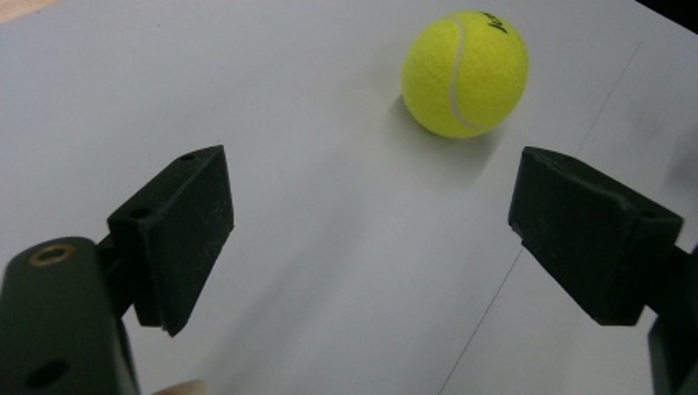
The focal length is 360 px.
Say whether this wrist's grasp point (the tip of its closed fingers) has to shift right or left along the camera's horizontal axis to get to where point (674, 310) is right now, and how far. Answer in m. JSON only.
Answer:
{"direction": "right", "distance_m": 0.055}

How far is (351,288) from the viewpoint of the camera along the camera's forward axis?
16.7 centimetres

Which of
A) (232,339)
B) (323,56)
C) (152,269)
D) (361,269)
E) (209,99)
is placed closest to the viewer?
(152,269)

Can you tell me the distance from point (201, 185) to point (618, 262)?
3.61 inches

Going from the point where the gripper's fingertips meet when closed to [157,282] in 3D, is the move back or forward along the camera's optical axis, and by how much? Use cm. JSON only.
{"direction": "back", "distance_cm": 3.7}

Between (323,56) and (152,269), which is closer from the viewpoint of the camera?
(152,269)

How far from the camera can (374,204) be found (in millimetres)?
189

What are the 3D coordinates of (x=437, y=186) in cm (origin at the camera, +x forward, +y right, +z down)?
(20.1, 5.0, -0.6)

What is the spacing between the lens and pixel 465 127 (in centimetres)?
18.8

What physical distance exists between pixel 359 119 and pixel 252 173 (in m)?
0.072

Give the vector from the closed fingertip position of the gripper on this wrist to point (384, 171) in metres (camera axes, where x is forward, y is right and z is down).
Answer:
(0.092, 0.015, -0.010)

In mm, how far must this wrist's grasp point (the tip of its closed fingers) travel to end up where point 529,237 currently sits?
48

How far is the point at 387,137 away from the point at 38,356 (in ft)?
0.609

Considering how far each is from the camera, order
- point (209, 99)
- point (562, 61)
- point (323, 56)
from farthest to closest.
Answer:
point (562, 61), point (323, 56), point (209, 99)

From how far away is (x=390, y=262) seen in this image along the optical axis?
0.176m

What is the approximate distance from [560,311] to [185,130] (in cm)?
21.7

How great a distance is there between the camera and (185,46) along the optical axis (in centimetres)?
21.8

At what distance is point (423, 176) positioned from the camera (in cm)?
20.3

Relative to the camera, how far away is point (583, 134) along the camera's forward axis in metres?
0.245

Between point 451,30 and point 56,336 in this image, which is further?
point 451,30

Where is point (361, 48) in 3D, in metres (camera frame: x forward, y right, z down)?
(0.243, 0.008, -0.102)

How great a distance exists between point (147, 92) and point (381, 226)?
0.149 meters

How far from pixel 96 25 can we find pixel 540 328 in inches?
11.85

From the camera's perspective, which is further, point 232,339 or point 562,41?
point 562,41

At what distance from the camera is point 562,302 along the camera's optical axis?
0.601ft

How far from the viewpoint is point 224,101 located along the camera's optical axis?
0.668ft

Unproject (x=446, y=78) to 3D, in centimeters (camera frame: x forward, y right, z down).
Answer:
(17.3, 4.7, -5.8)
